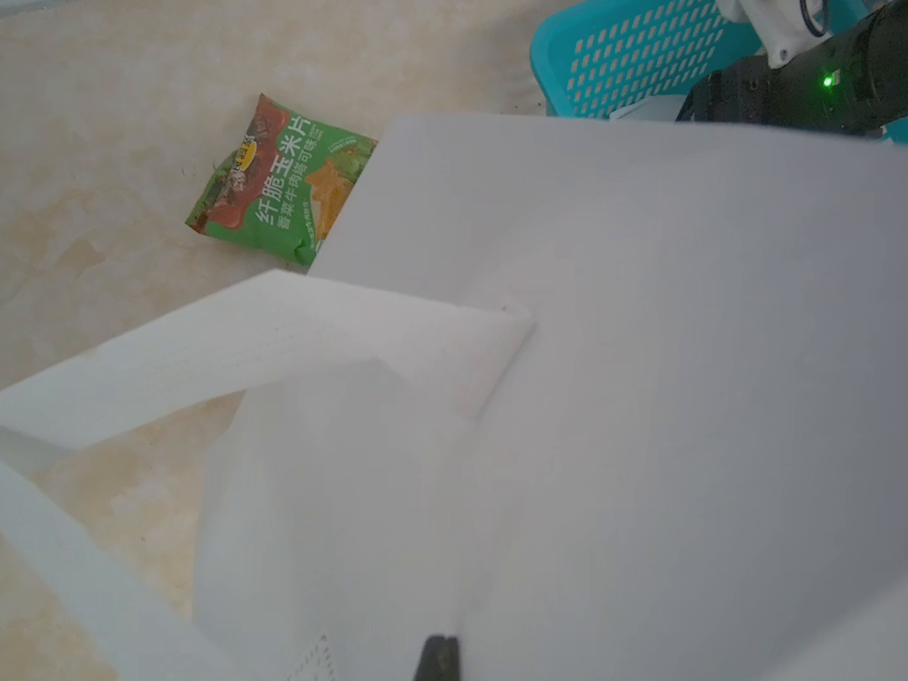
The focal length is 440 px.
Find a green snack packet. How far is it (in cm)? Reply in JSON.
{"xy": [271, 201], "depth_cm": 35.3}
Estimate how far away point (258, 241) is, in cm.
36.4
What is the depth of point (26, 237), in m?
0.37
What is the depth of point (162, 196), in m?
0.39
